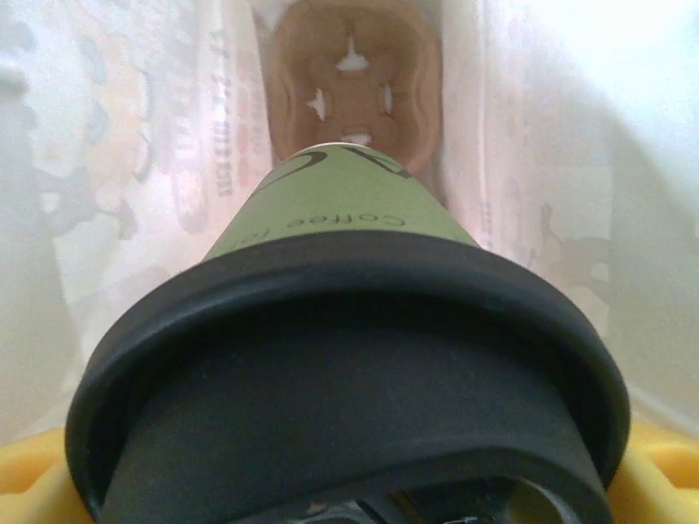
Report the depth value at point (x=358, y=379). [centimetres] 5.3 centimetres
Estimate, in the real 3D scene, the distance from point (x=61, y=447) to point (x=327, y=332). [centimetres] 5.3 centimetres
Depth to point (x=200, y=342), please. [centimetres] 6.4 centimetres
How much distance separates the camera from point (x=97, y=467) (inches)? 2.7 inches
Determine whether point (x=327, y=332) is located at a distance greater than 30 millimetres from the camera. Yes
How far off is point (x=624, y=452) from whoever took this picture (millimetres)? 71 millimetres
